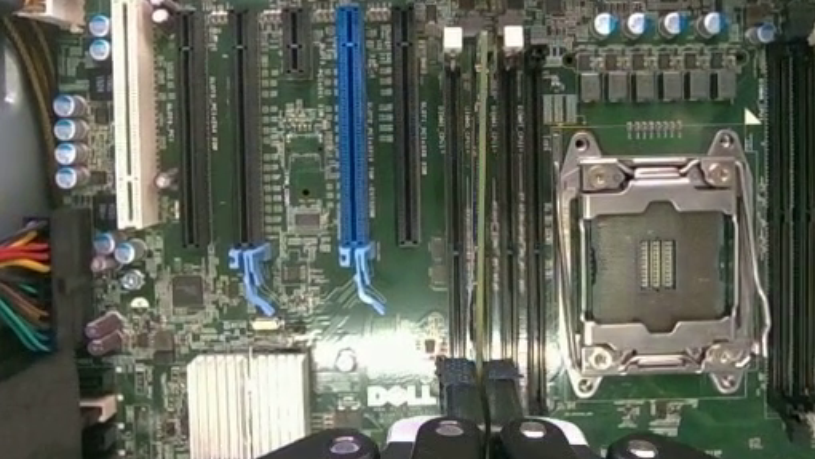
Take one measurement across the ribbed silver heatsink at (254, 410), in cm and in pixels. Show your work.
Real size ≈ 4.5 cm
Edge pixels: (189, 413), (310, 408)
Apparent size = sqrt((310 - 189)^2 + (413 - 408)^2) = 121 px
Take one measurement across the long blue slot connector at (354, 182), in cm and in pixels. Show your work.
Real size ≈ 10.9 cm
Edge pixels: (341, 6), (363, 301)
Apparent size = sqrt((363 - 341)^2 + (301 - 6)^2) = 296 px
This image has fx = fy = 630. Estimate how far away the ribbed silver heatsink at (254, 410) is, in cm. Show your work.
Distance = focal length * real size / apparent size = 630 * 4.5 / 121 = 23.4 cm
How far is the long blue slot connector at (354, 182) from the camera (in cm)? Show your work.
Distance = focal length * real size / apparent size = 630 * 10.9 / 296 = 23.2 cm
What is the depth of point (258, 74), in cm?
24.3
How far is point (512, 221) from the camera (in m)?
0.243
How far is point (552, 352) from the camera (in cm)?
24.5
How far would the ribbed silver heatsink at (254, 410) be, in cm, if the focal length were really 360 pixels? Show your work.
Distance = focal length * real size / apparent size = 360 * 4.5 / 121 = 13.4 cm
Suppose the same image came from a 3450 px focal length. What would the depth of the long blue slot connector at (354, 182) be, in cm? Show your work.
Distance = focal length * real size / apparent size = 3450 * 10.9 / 296 = 127.0 cm
